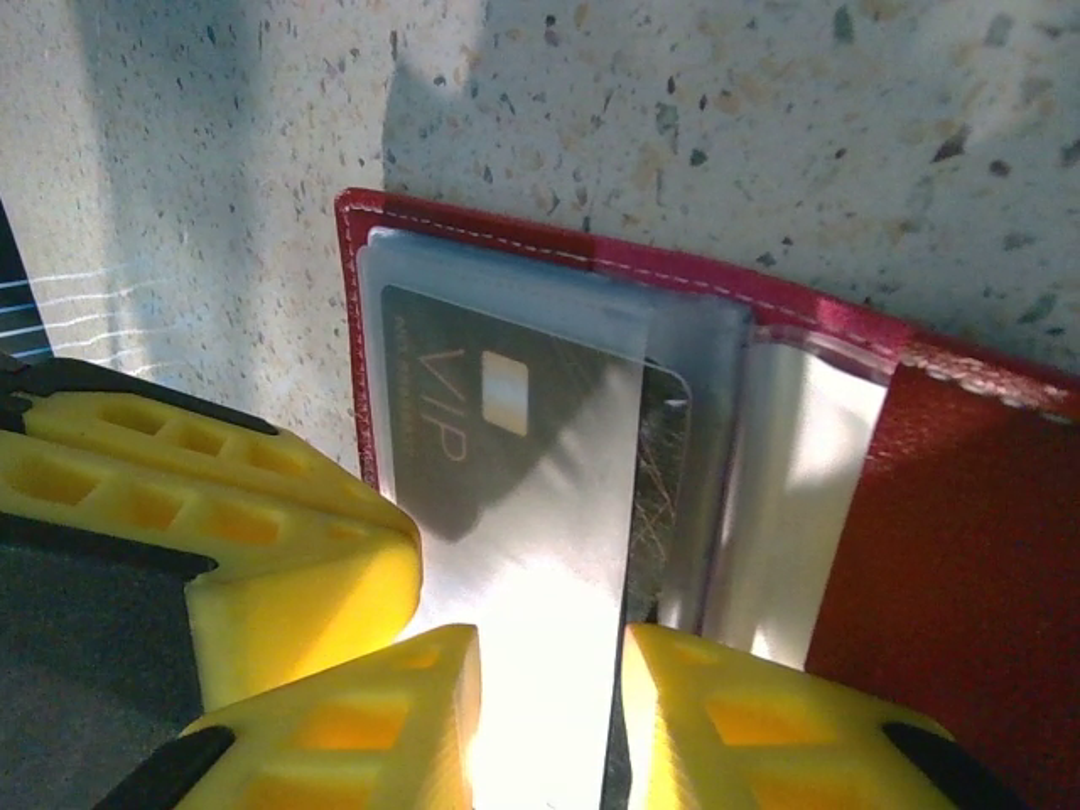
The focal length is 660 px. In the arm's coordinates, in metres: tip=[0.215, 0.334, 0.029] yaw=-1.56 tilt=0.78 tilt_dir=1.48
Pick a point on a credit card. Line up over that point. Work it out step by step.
Credit card: pixel (507, 456)
Where the gripper would land: (591, 628)
Error right in the image ~ -0.017 m
Error up in the image ~ 0.023 m
Image right, in the arm's axes = (cos(yaw), sin(yaw)) = (cos(-1.56), sin(-1.56)) = (0.011, -1.000)
Image up, in the arm's axes = (-sin(yaw), cos(yaw)) = (1.000, 0.011)
Move = error right * image right + error up * image up = -0.017 * (0.011, -1.000) + 0.023 * (1.000, 0.011) = (0.023, 0.017) m
New position = tip + move = (0.215, 0.334) + (0.023, 0.017) = (0.238, 0.351) m
Length of the move = sqrt(0.023**2 + 0.017**2) = 0.029 m
Already lined up (within 0.02 m)? 0.029 >= 0.02, so no
